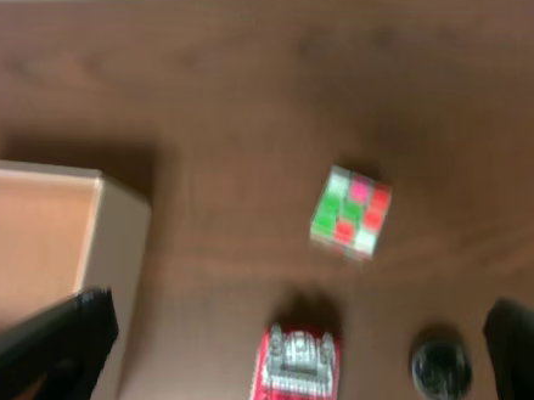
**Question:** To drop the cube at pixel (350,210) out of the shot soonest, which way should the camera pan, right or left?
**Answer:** left

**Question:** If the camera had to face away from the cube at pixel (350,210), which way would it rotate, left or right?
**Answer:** left

